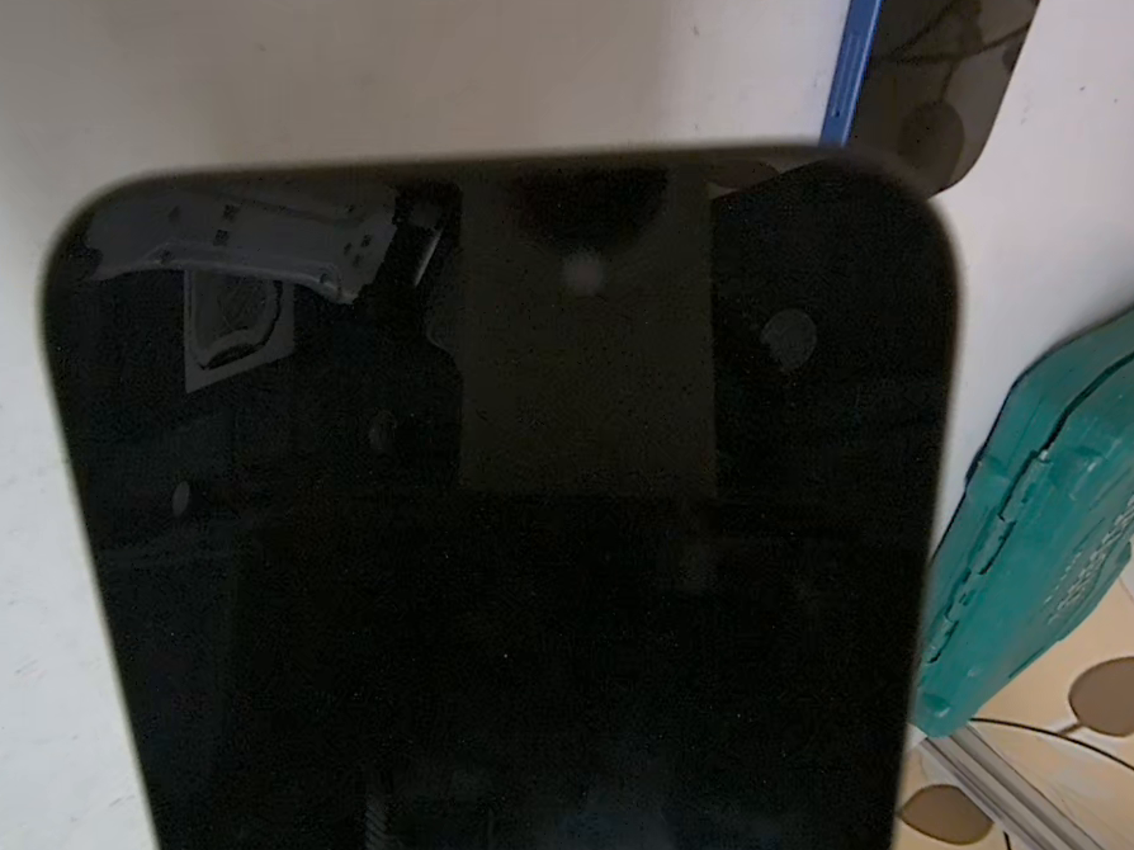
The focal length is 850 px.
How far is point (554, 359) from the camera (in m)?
0.071
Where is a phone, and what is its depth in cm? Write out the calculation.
Pixel: (506, 431)
Endpoints: (133, 725), (906, 711)
Apparent span = √((906 − 133)² + (725 − 711)²) = 773 px
Real span ≈ 7.2 cm
Distance from the camera = focal length × real span ÷ apparent span = 850 × 7.2 ÷ 773 = 7.9 cm
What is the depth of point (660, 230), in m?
0.068
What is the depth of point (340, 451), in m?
0.073
